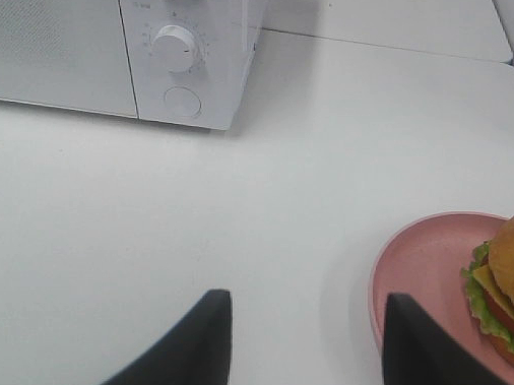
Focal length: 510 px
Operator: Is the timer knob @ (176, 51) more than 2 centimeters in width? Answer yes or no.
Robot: Yes
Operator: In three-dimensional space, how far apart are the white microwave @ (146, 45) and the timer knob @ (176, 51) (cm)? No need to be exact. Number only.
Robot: 3
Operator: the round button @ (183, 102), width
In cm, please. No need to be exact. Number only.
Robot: 3
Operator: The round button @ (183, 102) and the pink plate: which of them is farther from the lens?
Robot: round button
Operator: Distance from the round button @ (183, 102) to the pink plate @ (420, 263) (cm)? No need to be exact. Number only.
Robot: 27
